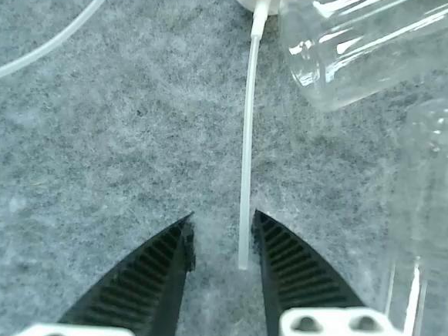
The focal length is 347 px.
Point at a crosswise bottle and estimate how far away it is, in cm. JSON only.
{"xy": [369, 42], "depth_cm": 13.4}
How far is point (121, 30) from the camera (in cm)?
14.2
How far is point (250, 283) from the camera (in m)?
0.130
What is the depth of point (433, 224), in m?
0.127
